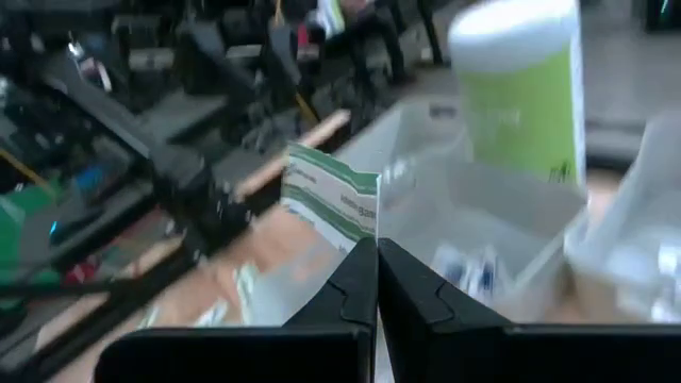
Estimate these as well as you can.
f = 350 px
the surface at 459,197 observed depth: 44 centimeters.
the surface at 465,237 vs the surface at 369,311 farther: The surface at 465,237.
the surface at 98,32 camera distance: 40 centimeters.
